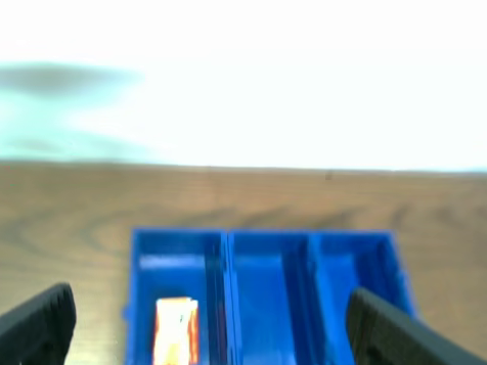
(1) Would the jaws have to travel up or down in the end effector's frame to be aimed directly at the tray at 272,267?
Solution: down
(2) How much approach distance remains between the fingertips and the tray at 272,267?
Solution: 0.269 meters
